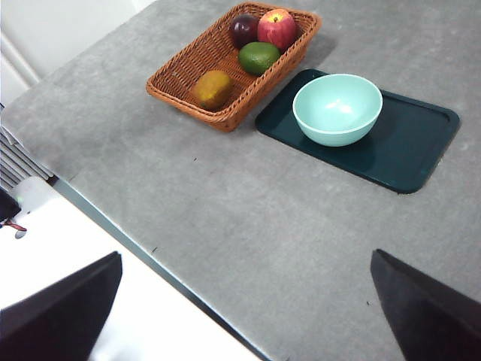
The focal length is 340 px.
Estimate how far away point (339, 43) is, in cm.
63.7
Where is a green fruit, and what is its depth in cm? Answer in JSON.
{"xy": [258, 56], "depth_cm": 56.8}
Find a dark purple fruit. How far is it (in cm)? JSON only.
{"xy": [244, 31], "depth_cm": 61.1}
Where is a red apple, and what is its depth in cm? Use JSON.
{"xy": [277, 28], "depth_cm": 57.9}
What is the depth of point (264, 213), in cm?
45.6
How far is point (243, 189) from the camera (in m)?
0.48
